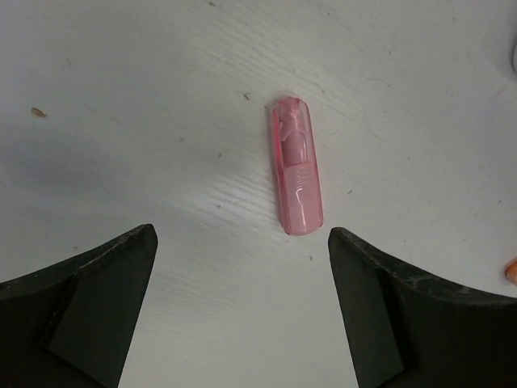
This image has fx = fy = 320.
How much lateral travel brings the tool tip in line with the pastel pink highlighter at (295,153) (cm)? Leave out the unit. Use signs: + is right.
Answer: 2.9
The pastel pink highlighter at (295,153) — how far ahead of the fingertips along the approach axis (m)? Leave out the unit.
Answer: 0.051
